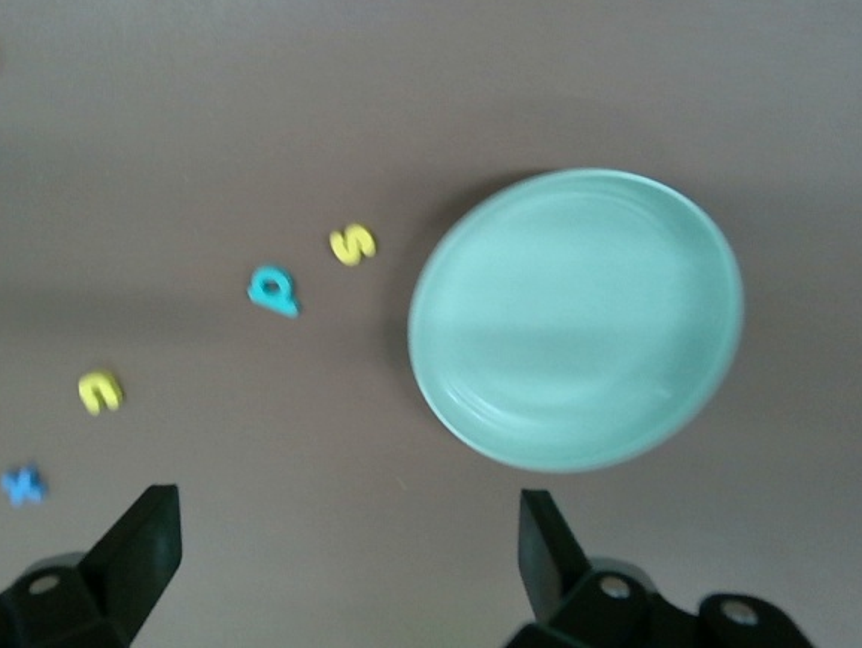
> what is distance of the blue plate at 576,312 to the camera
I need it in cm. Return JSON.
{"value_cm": 36.7}
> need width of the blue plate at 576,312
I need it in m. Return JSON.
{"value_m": 0.198}
